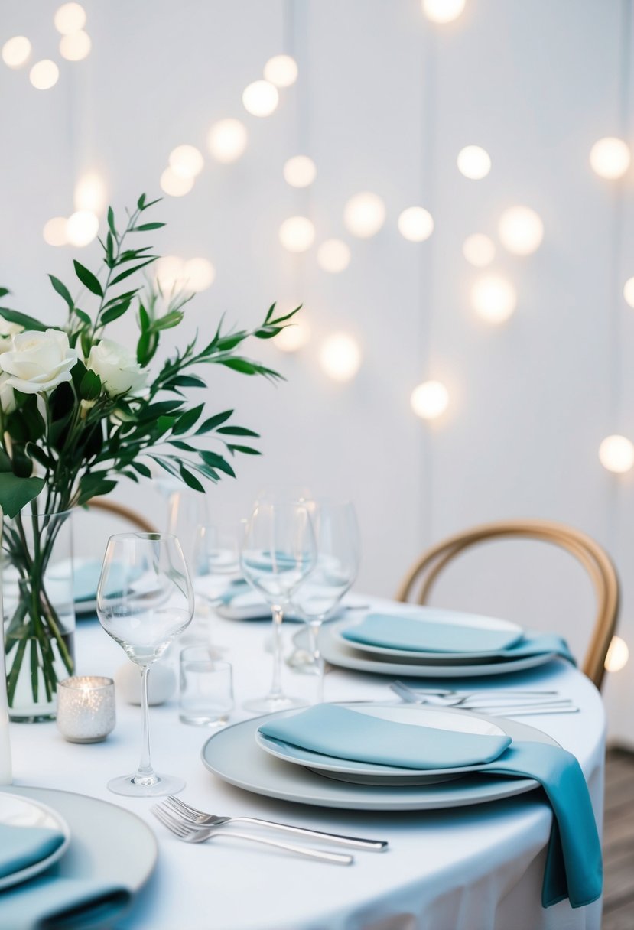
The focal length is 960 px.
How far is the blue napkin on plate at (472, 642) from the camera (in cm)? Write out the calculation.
Edges: (340, 630), (571, 651)
True size ≈ 29.7 cm
Size in pixels = √((571 - 340)² + (651 - 630)²) = 232 px
Distance from the camera = focal length · true size / size in pixels = 960 · 29.7 / 232 = 122.9 cm
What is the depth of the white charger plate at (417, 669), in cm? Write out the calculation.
Edges: (321, 631), (550, 662)
True size ≈ 27.9 cm
Size in pixels = √((550 - 321)² + (662 - 631)²) = 231 px
Distance from the camera = focal length · true size / size in pixels = 960 · 27.9 / 231 = 115.9 cm
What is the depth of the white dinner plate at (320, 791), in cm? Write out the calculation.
Edges: (217, 733), (499, 800)
True size ≈ 23.4 cm
Size in pixels = √((499 - 217)² + (800 - 733)²) = 290 px
Distance from the camera = focal length · true size / size in pixels = 960 · 23.4 / 290 = 77.5 cm
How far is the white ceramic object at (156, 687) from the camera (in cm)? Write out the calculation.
Edges: (115, 684), (176, 684)
True size ≈ 7.0 cm
Size in pixels = 176 - 115 = 61 px
Distance from the camera = focal length · true size / size in pixels = 960 · 7.0 / 61 = 110.2 cm
